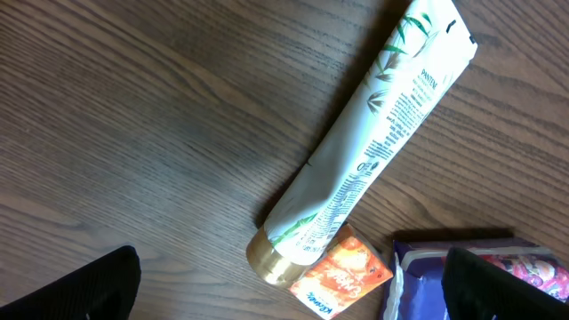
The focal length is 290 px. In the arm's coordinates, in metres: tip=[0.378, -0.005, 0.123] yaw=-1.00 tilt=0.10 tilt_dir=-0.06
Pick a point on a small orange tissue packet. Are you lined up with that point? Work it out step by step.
Small orange tissue packet: pixel (350, 271)
Going straight down, the gripper lands at: (274, 142)
Error right in the picture ~ 0.060 m
Error up in the picture ~ -0.101 m
Picture right, in the arm's axes = (cos(yaw), sin(yaw)) = (cos(-1.00), sin(-1.00)) = (0.540, -0.841)
Picture up, in the arm's axes = (-sin(yaw), cos(yaw)) = (0.841, 0.540)
Move = error right * picture right + error up * picture up = 0.060 * (0.540, -0.841) + (-0.101) * (0.841, 0.540) = (-0.053, -0.105) m
Target = tip + move = (0.378, -0.005) + (-0.053, -0.105) = (0.325, -0.110) m
Distance to move = sqrt((-0.053)**2 + (-0.105)**2) = 0.118 m
Lined up (within 0.02 m)? 0.118 >= 0.02, so no
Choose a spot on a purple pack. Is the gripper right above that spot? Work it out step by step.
Purple pack: pixel (413, 300)
Going straight down, the gripper lands at: (274, 142)
Error right in the picture ~ 0.104 m
Error up in the picture ~ -0.111 m
Picture right, in the arm's axes = (cos(yaw), sin(yaw)) = (cos(-1.00), sin(-1.00)) = (0.540, -0.841)
Picture up, in the arm's axes = (-sin(yaw), cos(yaw)) = (0.841, 0.540)
Move = error right * picture right + error up * picture up = 0.104 * (0.540, -0.841) + (-0.111) * (0.841, 0.540) = (-0.037, -0.147) m
Target = tip + move = (0.378, -0.005) + (-0.037, -0.147) = (0.341, -0.152) m
Distance to move = sqrt((-0.037)**2 + (-0.147)**2) = 0.152 m
Lined up (within 0.02 m)? 0.152 >= 0.02, so no
